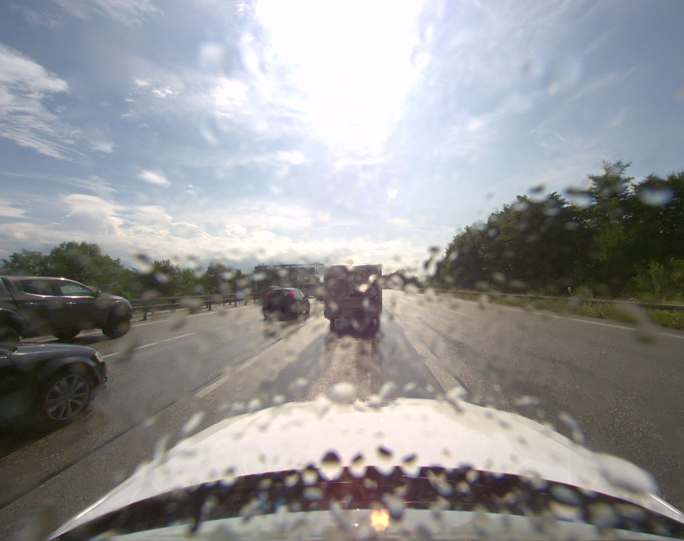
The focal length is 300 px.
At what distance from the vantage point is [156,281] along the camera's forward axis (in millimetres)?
53067

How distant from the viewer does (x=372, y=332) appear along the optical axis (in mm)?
10257

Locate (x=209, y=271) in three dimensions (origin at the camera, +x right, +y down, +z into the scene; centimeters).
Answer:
(-3218, 37, 7723)

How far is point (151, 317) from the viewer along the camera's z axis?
17.6 meters

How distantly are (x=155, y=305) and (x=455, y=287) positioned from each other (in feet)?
131

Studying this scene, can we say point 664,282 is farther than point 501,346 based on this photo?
Yes

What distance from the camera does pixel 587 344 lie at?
6824mm

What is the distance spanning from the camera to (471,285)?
38.8m

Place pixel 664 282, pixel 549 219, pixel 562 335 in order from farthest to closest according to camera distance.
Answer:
pixel 549 219 → pixel 664 282 → pixel 562 335

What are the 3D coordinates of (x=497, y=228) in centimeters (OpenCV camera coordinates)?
(1587, -419, 2947)

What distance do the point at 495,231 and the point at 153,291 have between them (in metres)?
53.1

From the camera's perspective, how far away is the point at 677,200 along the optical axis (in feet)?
56.3

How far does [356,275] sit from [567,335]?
263 inches

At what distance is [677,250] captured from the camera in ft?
56.3

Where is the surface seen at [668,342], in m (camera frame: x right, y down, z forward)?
(8.17, 1.78, 6.71)

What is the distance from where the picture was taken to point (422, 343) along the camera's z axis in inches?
296

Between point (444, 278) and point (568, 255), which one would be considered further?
point (444, 278)

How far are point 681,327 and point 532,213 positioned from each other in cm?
1512

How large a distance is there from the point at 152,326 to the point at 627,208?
28.0m

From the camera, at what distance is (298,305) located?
1504cm

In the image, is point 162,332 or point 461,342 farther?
point 162,332

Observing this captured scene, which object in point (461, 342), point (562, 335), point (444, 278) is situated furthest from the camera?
point (444, 278)

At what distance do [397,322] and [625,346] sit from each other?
7045 mm
